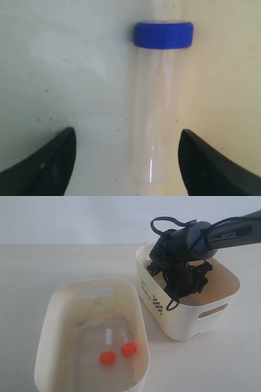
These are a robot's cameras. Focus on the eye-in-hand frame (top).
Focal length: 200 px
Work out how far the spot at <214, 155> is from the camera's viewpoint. 8.8 cm
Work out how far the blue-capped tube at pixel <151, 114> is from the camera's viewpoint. 14.1 cm
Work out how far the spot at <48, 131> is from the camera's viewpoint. 11.2 cm
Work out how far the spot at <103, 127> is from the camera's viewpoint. 12.8 cm
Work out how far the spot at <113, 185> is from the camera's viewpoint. 14.4 cm
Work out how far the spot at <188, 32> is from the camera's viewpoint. 11.6 cm
